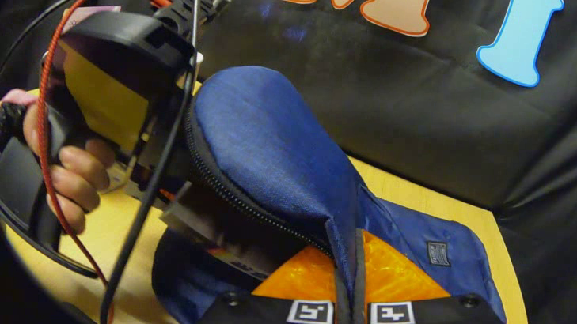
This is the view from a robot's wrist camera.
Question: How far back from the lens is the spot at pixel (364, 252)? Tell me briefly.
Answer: About 4.5 inches.

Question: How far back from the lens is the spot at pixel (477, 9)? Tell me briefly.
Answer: About 12.5 inches.

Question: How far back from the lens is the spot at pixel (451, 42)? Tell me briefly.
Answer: About 15.2 inches.

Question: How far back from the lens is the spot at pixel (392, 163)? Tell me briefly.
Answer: About 22.9 inches.

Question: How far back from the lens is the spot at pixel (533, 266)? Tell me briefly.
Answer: About 18.7 inches.

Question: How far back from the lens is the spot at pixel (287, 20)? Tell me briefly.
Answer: About 19.9 inches.

